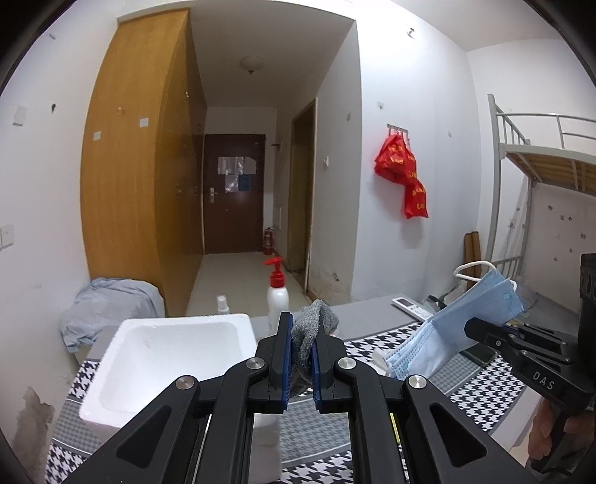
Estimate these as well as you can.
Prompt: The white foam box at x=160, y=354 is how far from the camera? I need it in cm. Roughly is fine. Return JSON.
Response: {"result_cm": 25}

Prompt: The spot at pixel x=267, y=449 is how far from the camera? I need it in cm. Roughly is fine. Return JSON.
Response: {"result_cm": 15}

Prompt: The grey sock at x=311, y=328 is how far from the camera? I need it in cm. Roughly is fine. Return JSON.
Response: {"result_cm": 11}

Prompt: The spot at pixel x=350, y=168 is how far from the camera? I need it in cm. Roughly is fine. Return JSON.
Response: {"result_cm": 148}

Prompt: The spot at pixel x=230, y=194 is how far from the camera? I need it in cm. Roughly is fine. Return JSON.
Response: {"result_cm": 362}

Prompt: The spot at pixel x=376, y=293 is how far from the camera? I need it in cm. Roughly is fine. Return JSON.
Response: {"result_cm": 166}

